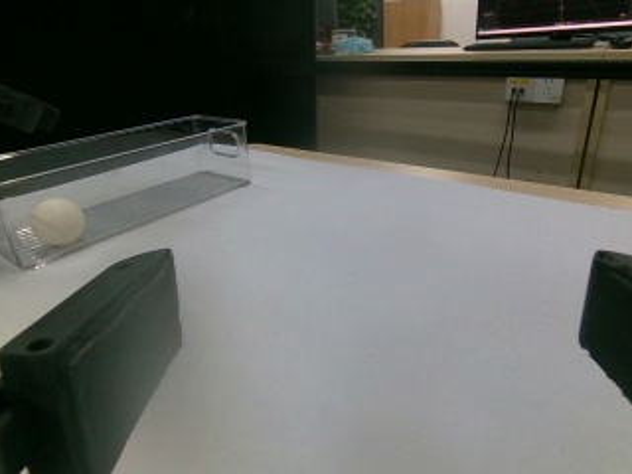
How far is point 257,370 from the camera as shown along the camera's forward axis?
232 mm

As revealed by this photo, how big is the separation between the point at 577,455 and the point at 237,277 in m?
0.233

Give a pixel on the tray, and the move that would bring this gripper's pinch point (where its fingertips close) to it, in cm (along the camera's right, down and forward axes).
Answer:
(147, 160), offset (-17.4, -7.8, 30.2)

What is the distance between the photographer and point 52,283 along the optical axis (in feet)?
1.102

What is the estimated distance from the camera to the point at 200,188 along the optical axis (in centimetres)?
47.0

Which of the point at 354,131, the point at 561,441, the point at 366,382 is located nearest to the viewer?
the point at 561,441

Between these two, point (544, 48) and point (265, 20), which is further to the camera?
point (544, 48)

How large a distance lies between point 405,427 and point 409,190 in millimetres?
307

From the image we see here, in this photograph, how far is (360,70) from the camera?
1.784m

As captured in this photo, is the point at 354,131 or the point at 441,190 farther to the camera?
the point at 354,131

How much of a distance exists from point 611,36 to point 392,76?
773 millimetres

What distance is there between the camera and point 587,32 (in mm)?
1462

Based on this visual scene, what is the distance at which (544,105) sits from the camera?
141.3cm

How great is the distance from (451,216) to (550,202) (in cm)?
10.2

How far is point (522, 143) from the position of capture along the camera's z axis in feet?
4.916

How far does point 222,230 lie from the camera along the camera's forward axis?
404 mm

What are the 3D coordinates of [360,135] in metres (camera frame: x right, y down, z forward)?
(0.199, -0.451, 1.898)

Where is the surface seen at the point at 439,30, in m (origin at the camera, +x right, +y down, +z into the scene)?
(0.600, -1.002, 2.043)
